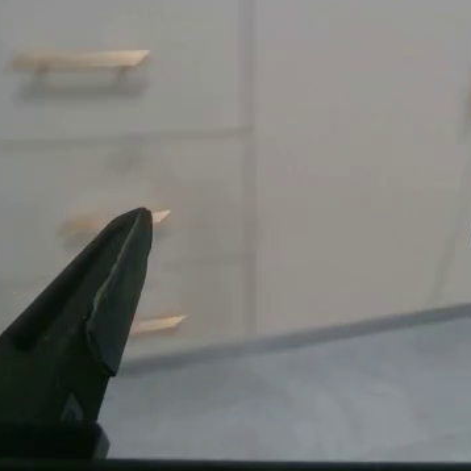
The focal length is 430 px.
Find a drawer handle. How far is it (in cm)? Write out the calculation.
Location: (121, 58)
Edges: (11, 62), (143, 60)
Apparent size = sqrt((143 - 11)^2 + (62 - 60)^2) = 132 px
Real size ≈ 15.1 cm
Depth = focal length * real size / apparent size = 430 * 15.1 / 132 = 49.2 cm
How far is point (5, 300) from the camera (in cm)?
68.3
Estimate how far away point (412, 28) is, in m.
0.611
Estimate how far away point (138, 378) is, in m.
0.929
